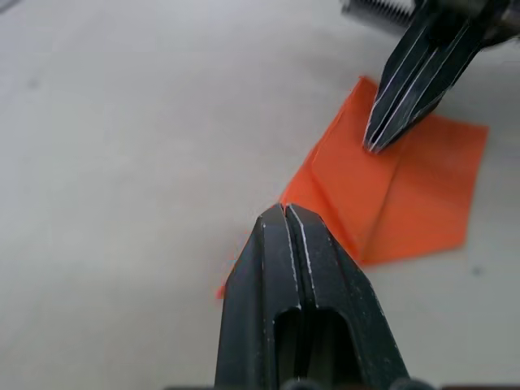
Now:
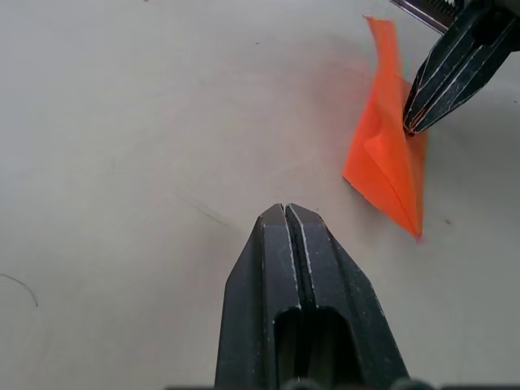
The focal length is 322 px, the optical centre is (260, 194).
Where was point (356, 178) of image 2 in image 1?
hidden
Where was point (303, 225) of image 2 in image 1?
on the gripper
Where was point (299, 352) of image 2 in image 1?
on the gripper
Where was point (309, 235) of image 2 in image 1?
on the gripper
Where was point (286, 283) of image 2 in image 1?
on the gripper
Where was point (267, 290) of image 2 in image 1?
on the gripper
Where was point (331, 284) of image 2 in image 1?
on the gripper
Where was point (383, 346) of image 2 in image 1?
on the gripper
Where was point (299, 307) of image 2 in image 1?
on the gripper
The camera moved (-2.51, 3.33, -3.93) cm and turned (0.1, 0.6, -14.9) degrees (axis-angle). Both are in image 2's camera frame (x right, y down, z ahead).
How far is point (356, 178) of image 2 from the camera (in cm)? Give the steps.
Same point in image 1: hidden, so can't triangulate
Estimated depth ≈ 13.6 cm
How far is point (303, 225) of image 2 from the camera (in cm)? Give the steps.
Same point in image 1: it moves with the camera, so can't triangulate
Estimated depth ≈ 7.5 cm
